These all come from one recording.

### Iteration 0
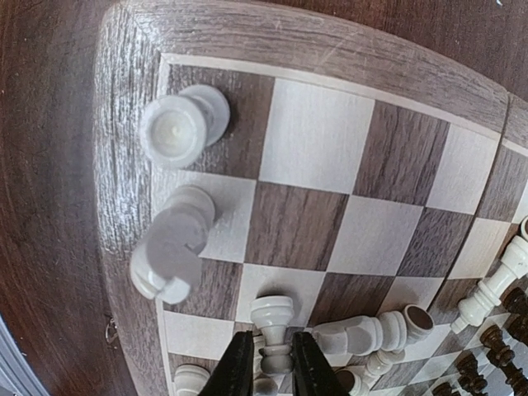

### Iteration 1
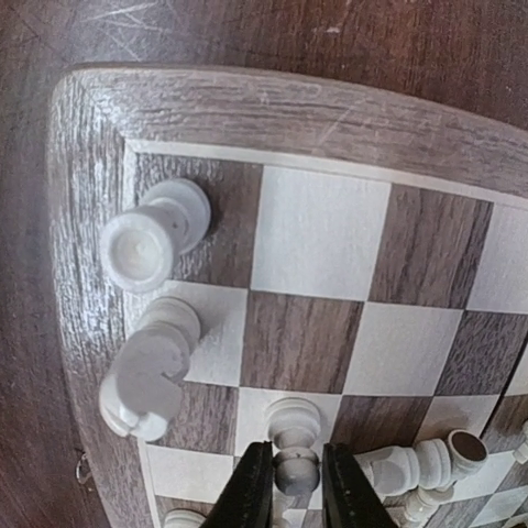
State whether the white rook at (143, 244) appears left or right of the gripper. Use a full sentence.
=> Relative to my fingers, the white rook at (143, 244) is on my left.
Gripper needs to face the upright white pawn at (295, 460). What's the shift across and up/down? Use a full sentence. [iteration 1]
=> Centering the claw on the upright white pawn at (295, 460) means moving it 0.1 centimeters to the left and 0.8 centimeters up.
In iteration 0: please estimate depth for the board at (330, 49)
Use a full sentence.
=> From the lens, the board at (330, 49) is about 6.9 centimeters away.
